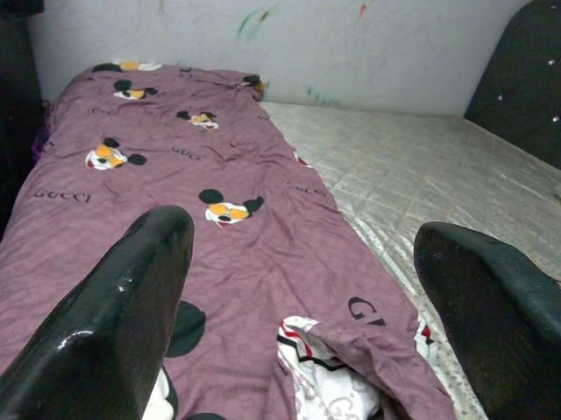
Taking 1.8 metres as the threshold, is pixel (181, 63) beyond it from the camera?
no

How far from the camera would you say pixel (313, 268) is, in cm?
62.7

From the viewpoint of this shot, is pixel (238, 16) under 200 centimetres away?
yes

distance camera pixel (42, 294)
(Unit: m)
0.501

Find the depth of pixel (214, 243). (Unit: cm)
65.0

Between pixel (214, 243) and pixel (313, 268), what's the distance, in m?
0.184

